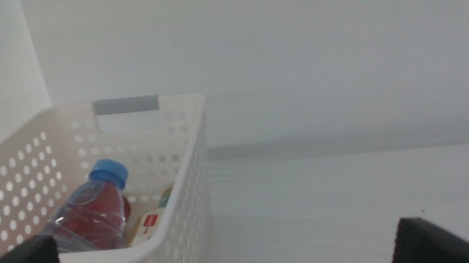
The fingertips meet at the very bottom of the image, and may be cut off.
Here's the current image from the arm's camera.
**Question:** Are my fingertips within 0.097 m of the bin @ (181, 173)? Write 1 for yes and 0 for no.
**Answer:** 0

